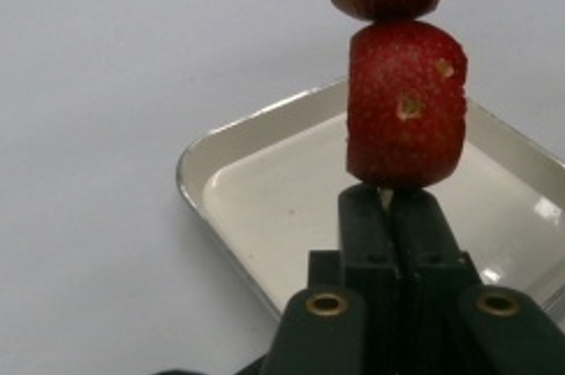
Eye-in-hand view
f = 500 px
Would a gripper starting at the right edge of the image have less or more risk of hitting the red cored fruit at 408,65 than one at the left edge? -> More.
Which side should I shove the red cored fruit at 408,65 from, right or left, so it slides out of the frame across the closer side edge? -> Left.
